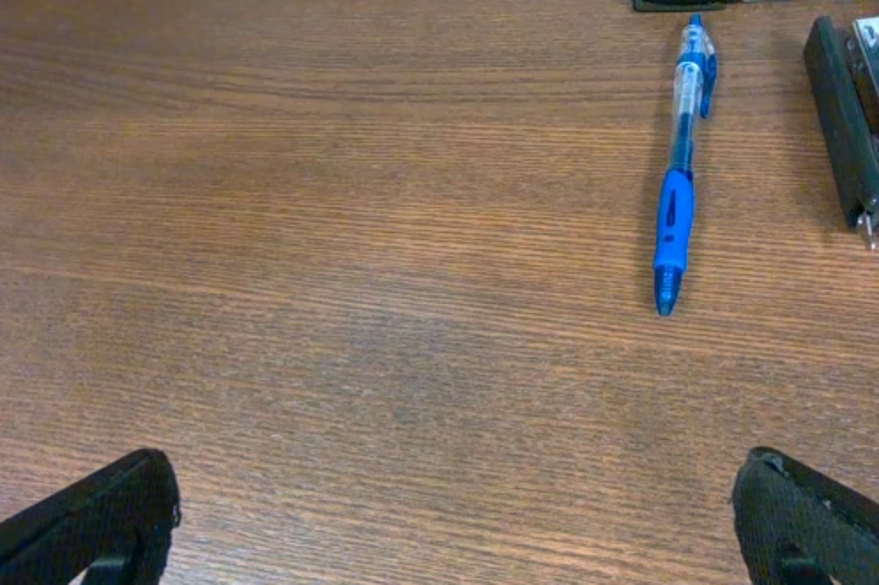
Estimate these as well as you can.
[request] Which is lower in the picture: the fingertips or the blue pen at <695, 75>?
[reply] the fingertips
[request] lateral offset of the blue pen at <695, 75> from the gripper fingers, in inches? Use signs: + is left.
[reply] -4
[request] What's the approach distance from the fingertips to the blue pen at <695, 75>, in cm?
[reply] 17
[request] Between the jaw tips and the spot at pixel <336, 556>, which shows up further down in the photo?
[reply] the spot at pixel <336, 556>
